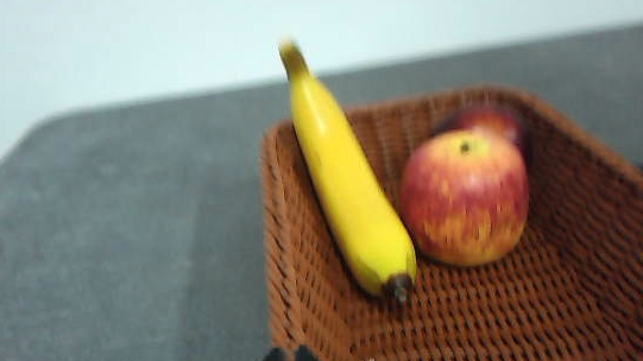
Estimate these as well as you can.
How far would I have to move to get from the red-and-yellow apple near (465, 178) to the brown woven wicker basket near (521, 356) in a straight line?
Answer:
3.6 inches
how wide is the red-and-yellow apple near (465, 178), more than 6 inches?
Answer:
No
